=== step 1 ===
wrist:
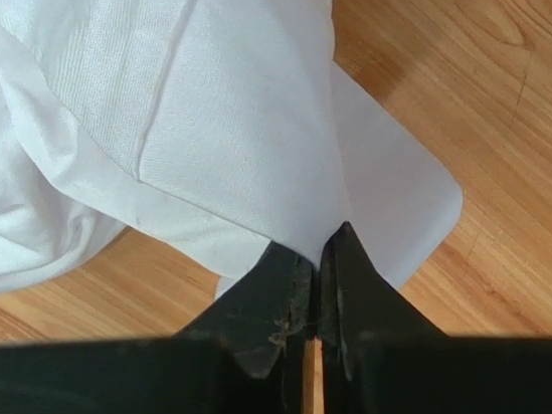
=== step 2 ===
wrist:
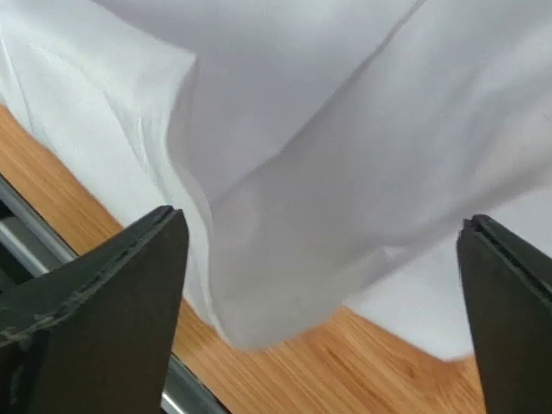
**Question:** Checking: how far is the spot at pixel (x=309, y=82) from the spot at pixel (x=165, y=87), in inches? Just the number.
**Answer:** 2

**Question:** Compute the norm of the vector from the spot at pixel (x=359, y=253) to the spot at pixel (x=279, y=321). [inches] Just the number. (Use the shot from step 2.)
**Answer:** 2

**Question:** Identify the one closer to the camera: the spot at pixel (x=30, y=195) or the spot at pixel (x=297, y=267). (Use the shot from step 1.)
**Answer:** spot at pixel (x=297, y=267)

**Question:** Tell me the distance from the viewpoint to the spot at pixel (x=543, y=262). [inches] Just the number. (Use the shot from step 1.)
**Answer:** 14

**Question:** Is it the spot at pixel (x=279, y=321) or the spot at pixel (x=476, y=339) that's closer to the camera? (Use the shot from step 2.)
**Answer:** spot at pixel (x=476, y=339)

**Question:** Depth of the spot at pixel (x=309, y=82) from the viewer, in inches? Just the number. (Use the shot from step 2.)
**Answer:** 9

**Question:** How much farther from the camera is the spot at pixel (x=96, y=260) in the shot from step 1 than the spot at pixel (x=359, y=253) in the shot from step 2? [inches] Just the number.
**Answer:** 4

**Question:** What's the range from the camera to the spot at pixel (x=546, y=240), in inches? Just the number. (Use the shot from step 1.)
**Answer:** 14

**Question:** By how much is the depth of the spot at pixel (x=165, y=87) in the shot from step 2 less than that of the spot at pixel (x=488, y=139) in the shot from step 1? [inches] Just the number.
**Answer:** 3

